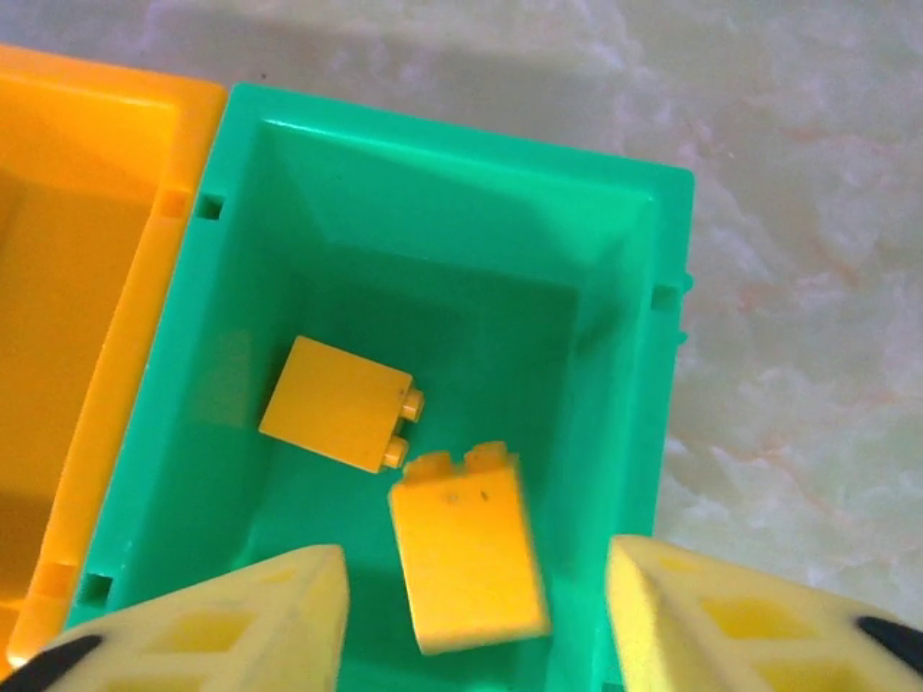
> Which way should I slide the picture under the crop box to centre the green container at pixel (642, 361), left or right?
left
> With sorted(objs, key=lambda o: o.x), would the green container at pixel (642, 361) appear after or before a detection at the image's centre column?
after
